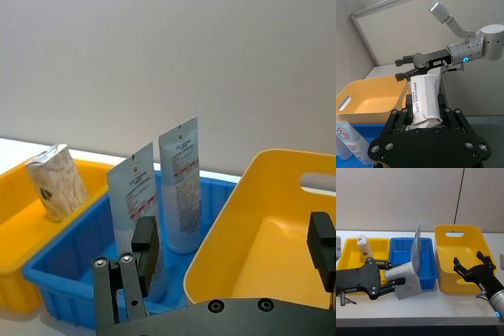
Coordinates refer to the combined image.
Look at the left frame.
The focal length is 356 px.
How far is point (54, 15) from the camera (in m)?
0.635
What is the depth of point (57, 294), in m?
0.333
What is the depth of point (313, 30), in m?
0.523
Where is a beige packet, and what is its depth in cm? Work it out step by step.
Location: (56, 182)
Edge pixels: (37, 192), (79, 173)
Span in pixels = √((79 - 37)² + (192 - 173)²) = 46 px
Real span ≈ 6.2 cm
Distance from the camera = focal length · real span / span in pixels = 356 · 6.2 / 46 = 48.0 cm
